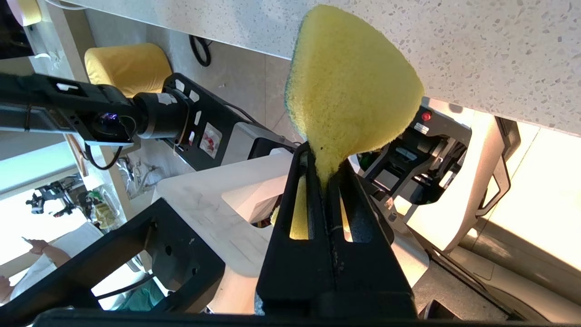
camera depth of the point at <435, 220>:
103.8 cm
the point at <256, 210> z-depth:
39.1 cm
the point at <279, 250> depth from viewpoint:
8.5 cm
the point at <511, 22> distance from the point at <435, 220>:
94.1 cm
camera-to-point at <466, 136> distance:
81.6 cm
